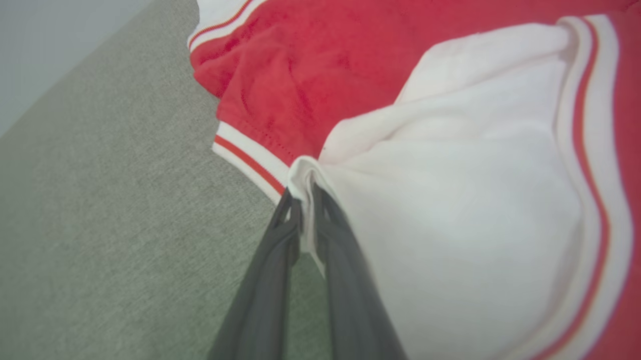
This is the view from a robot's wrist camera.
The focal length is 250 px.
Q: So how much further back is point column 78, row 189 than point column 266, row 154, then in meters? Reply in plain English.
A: Depth difference is 0.038 m.
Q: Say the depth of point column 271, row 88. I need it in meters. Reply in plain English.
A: Estimated at 0.118 m.
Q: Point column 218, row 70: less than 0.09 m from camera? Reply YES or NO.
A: NO
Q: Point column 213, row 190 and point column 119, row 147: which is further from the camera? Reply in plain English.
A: The more distant is point column 119, row 147.
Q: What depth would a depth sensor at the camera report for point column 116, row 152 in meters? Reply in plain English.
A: It's 0.154 m away.
